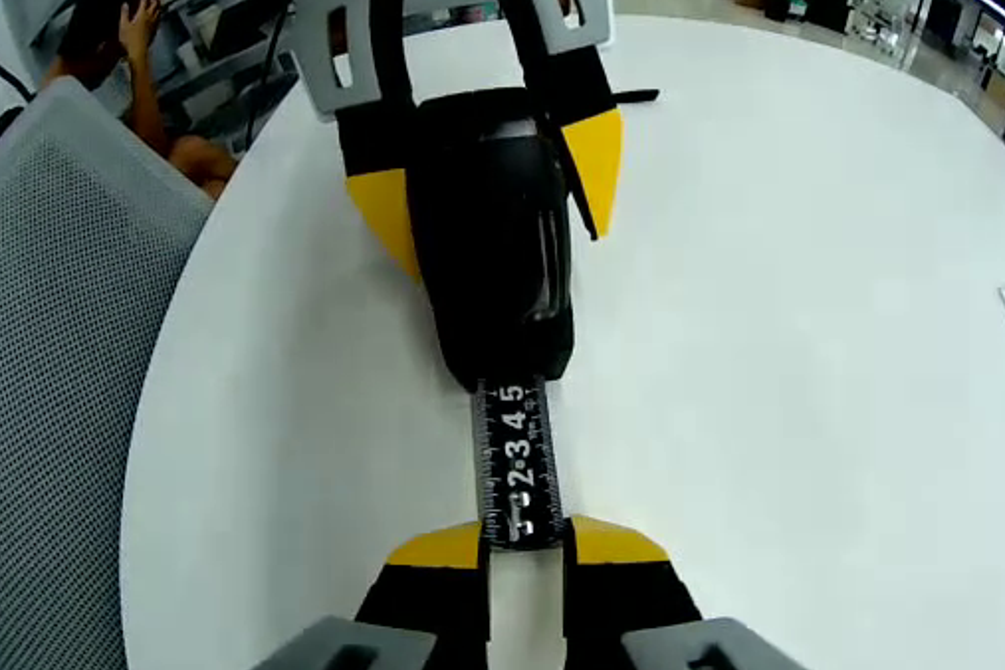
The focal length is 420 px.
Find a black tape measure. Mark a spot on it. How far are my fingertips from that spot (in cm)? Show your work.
Where the fingertips would meet: at (543, 516), depth ~ 12.5 cm
Black tape measure: at (522, 518), depth ~ 11.2 cm
Ahead = object depth - fingertip depth = 11.2 - 12.5 = -1.3 cm
Right of the fingertips ~ -0.7 cm
Down from the fingertips ~ -0.6 cm
Distance = sqrt(ahead**2 + right**2 + down**2) = sqrt((-1.3)**2 + (-0.7)**2 + (-0.6)**2) = 1.6 cm
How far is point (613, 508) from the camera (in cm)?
12.6
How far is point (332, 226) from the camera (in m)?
0.208
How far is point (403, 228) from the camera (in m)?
0.133
